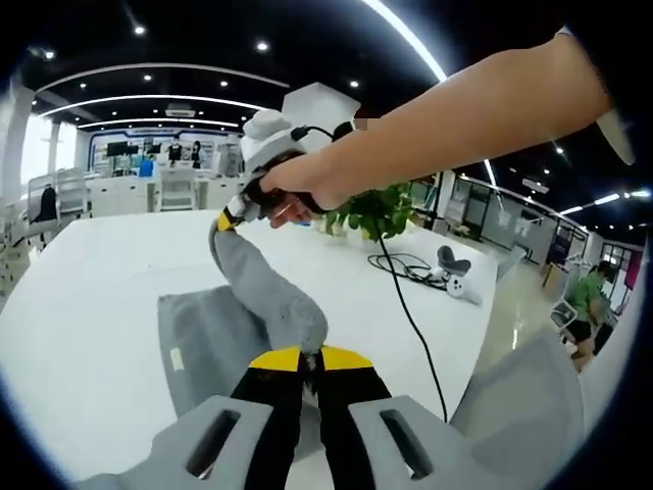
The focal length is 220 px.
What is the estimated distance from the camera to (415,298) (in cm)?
53.5

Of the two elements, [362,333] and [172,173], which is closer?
[362,333]

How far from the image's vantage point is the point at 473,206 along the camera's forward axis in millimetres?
5192

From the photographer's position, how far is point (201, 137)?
5289 mm

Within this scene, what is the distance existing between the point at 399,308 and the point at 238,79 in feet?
16.029

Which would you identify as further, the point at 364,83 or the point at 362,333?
the point at 364,83

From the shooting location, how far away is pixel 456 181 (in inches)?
216.35

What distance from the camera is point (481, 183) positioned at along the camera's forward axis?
15.896 feet

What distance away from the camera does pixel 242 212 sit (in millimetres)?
281

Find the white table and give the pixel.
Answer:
[92,296]

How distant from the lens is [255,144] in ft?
0.814

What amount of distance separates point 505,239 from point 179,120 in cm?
1019.8

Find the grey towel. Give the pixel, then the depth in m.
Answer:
[209,341], 0.275 m

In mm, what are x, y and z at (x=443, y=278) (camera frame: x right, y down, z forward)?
(447, 105, 685)

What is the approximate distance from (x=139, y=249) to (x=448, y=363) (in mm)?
806

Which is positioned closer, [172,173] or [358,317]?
[358,317]

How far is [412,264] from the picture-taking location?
784mm

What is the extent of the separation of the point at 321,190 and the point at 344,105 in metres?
3.947

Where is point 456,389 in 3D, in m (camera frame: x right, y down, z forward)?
(0.225, 0.231, 0.245)
